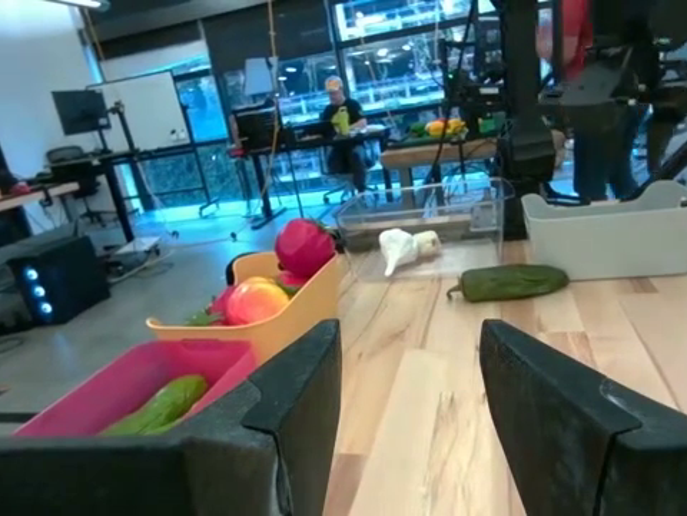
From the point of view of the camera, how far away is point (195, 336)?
0.419 metres

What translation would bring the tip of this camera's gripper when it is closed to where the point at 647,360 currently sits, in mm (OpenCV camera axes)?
(243, 67, 268)

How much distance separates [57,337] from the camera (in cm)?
316.6

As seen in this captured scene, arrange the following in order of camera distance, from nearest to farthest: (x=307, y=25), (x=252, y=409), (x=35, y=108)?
(x=252, y=409) → (x=307, y=25) → (x=35, y=108)

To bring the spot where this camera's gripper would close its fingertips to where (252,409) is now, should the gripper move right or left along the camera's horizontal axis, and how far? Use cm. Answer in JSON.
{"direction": "left", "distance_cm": 2.9}

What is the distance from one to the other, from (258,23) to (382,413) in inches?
172.65

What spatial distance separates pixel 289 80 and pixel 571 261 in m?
3.949

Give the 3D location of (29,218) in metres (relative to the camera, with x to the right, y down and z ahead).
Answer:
(-2.541, -0.319, 3.872)

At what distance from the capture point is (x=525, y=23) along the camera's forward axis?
60.2 centimetres

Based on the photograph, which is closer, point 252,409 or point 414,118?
point 252,409

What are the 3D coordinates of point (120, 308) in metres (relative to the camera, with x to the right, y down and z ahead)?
(-1.621, 0.372, 3.465)

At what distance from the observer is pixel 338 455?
0.345 m

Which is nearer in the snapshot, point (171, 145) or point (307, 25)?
point (307, 25)

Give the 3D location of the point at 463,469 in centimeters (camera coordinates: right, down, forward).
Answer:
(8.1, 14.3, 30.8)

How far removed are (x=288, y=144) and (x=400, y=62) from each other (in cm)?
116.5

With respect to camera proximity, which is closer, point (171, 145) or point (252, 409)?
point (252, 409)

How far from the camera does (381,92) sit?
393.3cm

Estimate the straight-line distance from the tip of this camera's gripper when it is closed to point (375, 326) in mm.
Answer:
428

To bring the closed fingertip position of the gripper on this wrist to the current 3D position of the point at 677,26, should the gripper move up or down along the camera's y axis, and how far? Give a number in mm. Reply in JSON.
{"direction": "up", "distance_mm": 200}

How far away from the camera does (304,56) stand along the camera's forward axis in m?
4.009

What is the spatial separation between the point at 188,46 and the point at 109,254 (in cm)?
201.8

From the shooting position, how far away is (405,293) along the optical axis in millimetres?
604

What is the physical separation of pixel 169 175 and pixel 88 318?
179.6 cm

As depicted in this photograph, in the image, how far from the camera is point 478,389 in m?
0.387

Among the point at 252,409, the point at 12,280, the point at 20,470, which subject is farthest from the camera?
the point at 12,280

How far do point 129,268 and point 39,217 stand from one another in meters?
0.796

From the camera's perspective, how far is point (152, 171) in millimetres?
4706
